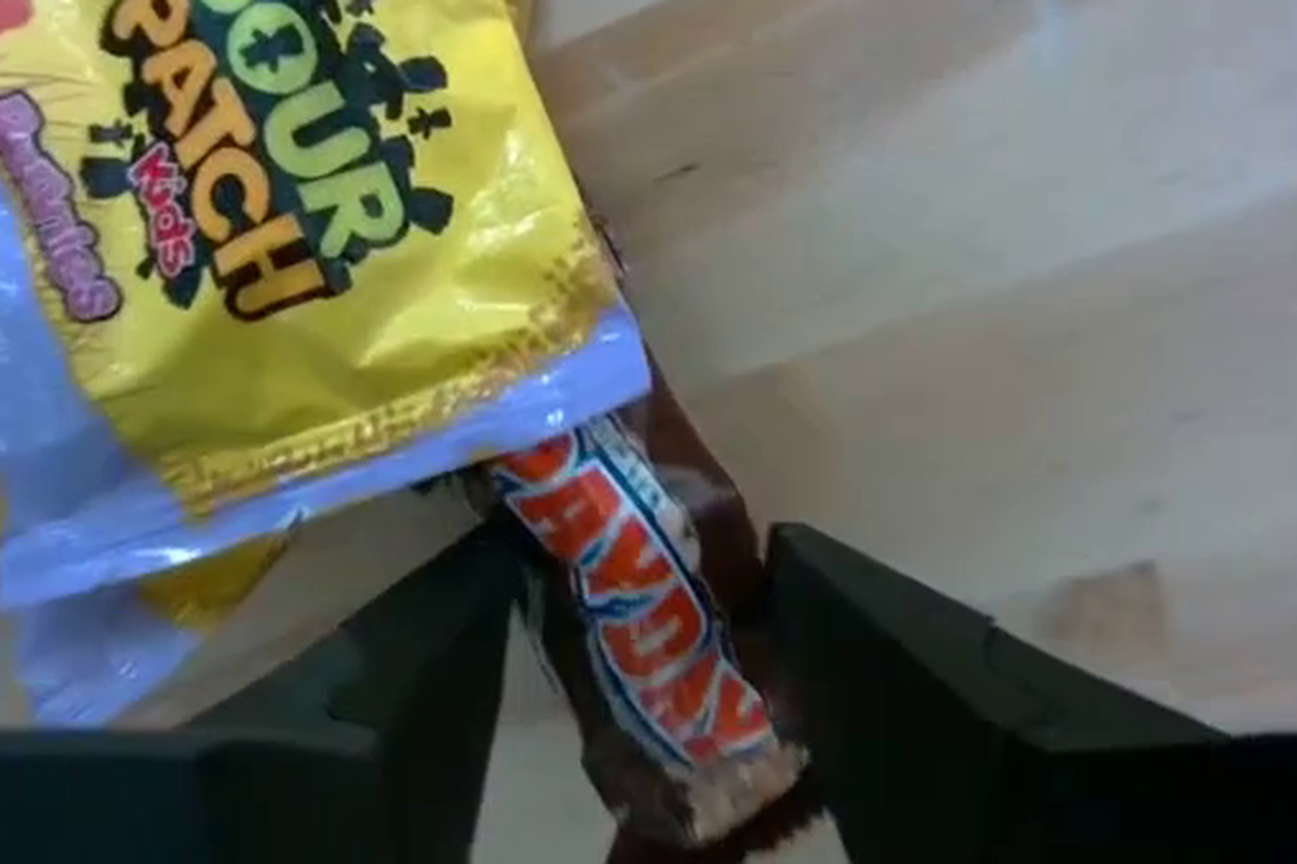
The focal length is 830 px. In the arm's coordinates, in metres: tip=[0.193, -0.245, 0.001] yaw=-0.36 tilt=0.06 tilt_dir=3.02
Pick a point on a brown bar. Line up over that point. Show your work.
Brown bar: at (640, 615)
Where the gripper would land: (641, 556)
Offset right in the image ≈ -0.001 m
Offset up in the image ≈ 0.002 m
Image right, in the arm's axes = (cos(yaw), sin(yaw)) = (cos(-0.36), sin(-0.36)) = (0.936, -0.352)
Image up, in the arm's axes = (-sin(yaw), cos(yaw)) = (0.352, 0.936)
Move = offset right * image right + offset up * image up = -0.001 * (0.936, -0.352) + 0.002 * (0.352, 0.936) = (0.000, 0.002) m
New position = tip + move = (0.193, -0.245) + (0.000, 0.002) = (0.193, -0.243) m
Distance to move = sqrt(0.000^2 + 0.002^2) = 0.002 m
Already lined up (within 0.02 m)? 0.002 < 0.02, so yes
